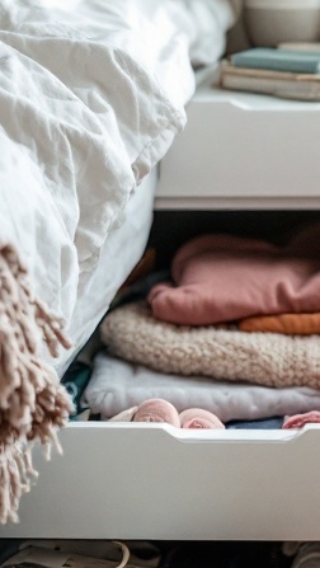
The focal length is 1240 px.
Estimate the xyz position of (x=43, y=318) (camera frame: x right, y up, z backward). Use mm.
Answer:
(-81, -24, -865)

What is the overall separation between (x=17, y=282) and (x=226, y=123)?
0.80m

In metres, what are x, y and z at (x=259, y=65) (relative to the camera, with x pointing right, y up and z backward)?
(0.13, 0.29, -1.66)

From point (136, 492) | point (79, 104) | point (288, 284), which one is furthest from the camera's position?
point (288, 284)

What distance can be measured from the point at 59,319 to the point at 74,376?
2.18ft

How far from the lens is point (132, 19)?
138cm

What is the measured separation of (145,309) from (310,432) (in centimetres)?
40

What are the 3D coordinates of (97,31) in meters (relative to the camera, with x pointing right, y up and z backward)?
(-0.06, 0.25, -1.26)

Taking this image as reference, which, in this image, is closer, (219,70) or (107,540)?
(107,540)

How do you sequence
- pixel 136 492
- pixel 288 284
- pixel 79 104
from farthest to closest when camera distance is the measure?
pixel 288 284
pixel 136 492
pixel 79 104

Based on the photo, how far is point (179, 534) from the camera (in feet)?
4.22

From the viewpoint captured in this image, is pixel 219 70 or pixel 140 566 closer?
pixel 140 566

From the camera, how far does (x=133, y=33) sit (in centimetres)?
131

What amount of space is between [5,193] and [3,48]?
27cm

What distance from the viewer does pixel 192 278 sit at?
5.23 ft

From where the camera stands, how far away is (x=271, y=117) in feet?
5.16

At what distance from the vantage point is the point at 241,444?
126 cm

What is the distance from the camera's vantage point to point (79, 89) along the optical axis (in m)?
1.15

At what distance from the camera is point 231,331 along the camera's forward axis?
4.98ft

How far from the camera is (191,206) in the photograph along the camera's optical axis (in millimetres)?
1609

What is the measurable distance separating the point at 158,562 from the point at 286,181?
20.1 inches

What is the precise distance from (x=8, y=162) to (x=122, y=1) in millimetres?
573

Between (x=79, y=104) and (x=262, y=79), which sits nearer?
(x=79, y=104)
